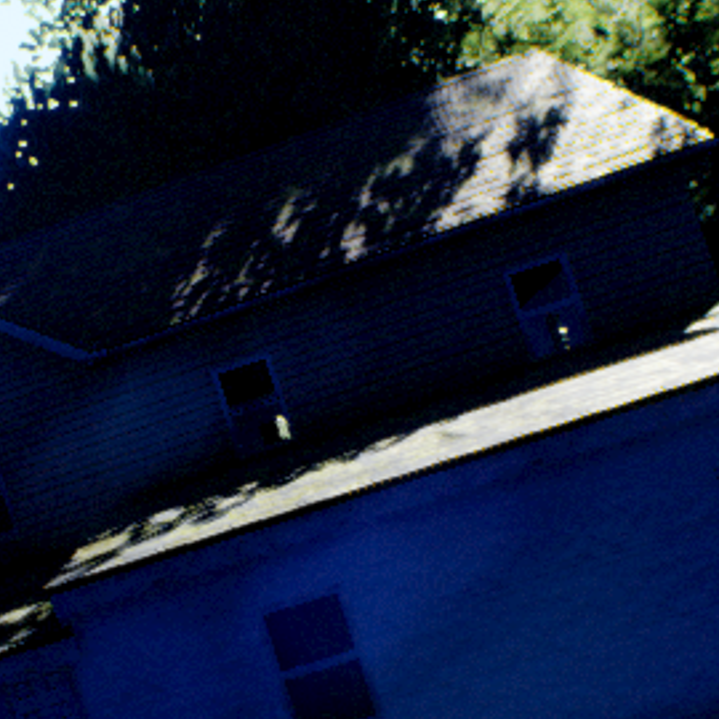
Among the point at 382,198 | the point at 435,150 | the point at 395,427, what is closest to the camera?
the point at 395,427

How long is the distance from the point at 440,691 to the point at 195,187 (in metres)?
13.6

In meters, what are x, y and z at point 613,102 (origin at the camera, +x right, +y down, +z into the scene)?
(4.38, -4.44, 17.21)

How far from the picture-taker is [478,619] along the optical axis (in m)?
8.97

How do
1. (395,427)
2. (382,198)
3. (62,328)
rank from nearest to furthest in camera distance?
(395,427) < (62,328) < (382,198)

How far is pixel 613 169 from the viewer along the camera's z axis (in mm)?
14886

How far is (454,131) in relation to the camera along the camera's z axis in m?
18.1

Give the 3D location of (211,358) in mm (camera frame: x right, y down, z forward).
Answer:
(-2543, 9, 14291)

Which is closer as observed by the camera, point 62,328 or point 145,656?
point 145,656

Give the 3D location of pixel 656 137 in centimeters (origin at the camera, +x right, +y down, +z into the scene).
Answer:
(463, -344, 1550)

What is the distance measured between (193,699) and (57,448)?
661 centimetres

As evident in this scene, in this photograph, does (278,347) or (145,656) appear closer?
(145,656)

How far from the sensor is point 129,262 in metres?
16.8

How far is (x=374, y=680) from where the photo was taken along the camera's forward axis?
8.78 metres

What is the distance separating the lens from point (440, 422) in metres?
11.6

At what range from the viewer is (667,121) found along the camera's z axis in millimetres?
15922

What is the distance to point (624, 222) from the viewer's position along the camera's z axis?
15.0m

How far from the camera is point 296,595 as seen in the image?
8.90 m

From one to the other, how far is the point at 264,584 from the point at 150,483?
561 cm

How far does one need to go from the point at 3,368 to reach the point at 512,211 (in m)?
8.73

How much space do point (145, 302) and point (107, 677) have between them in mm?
7885

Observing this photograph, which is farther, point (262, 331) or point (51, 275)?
point (51, 275)

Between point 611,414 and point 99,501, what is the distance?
8456 mm
